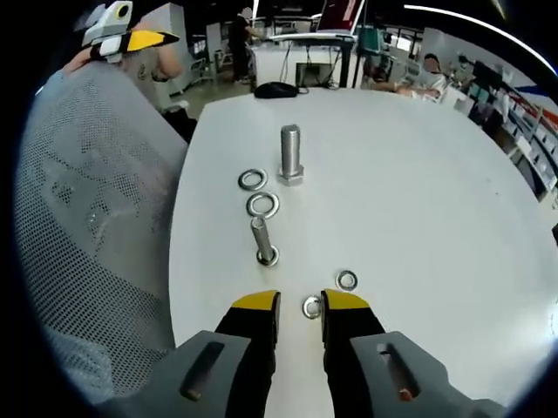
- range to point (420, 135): 316 millimeters.
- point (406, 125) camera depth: 338 millimeters.
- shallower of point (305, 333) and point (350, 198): Point (305, 333).
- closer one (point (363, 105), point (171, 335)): Point (171, 335).
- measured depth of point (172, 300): 130 millimeters.
